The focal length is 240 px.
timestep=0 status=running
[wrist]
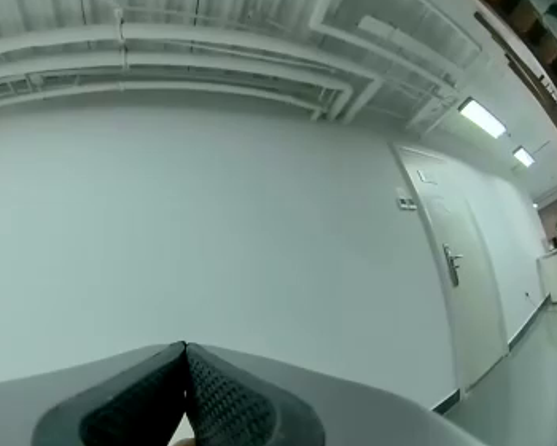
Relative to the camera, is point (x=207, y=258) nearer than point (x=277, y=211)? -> Yes
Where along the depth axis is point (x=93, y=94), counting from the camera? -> 1152mm
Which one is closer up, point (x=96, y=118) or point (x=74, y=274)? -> Point (x=74, y=274)
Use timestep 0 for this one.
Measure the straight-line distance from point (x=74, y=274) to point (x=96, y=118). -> 975mm
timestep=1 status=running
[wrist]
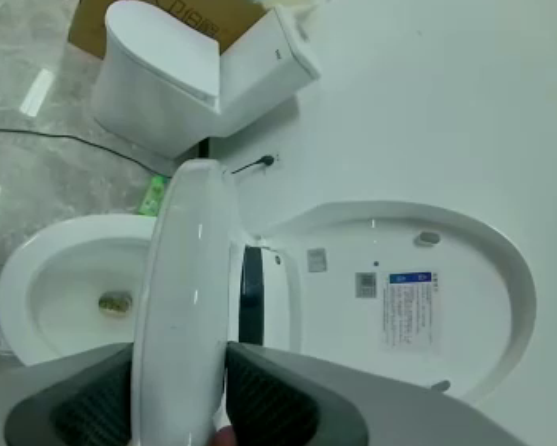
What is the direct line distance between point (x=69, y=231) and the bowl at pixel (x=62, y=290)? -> 204mm
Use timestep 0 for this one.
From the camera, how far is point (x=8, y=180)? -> 714mm
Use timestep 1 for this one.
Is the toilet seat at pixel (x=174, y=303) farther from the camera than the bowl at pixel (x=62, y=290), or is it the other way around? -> The bowl
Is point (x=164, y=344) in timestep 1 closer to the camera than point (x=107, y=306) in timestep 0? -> Yes
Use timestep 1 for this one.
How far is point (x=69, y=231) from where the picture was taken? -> 298mm
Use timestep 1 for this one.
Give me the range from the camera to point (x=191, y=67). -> 661mm
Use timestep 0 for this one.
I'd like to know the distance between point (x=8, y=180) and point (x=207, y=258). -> 1167mm
